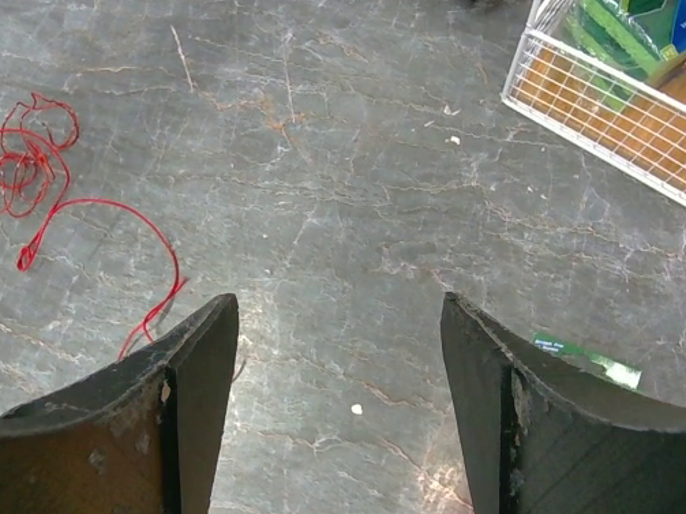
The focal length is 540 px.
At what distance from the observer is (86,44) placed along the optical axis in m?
0.44

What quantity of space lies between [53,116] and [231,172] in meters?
0.16

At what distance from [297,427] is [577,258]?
218 mm

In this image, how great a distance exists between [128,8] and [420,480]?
1.434 ft

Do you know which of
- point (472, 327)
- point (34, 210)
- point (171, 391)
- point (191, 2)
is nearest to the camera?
point (171, 391)

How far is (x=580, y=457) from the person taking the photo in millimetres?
64

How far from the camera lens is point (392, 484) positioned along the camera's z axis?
33.4 cm

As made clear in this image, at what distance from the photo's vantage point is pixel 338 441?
34.4cm

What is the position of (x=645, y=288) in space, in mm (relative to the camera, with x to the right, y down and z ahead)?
(200, 21, 350)

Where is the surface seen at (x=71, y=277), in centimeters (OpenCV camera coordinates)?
(-19.9, 1.5, 39.0)

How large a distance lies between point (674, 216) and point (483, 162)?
0.438ft

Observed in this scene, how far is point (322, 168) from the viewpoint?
0.39 metres

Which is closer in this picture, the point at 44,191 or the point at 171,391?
the point at 171,391

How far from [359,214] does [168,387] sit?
299mm

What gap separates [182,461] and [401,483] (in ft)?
0.87

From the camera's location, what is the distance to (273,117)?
0.41m

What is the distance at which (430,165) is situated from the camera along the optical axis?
38.6cm

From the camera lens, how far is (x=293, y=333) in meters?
0.36

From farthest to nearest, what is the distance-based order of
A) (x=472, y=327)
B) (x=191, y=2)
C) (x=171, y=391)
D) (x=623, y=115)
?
(x=191, y=2)
(x=623, y=115)
(x=472, y=327)
(x=171, y=391)

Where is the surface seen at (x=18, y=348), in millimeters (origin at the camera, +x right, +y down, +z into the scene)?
(-232, 65, 380)

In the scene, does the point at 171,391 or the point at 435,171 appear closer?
the point at 171,391

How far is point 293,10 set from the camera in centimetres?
43.2

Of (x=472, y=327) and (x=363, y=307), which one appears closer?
(x=472, y=327)
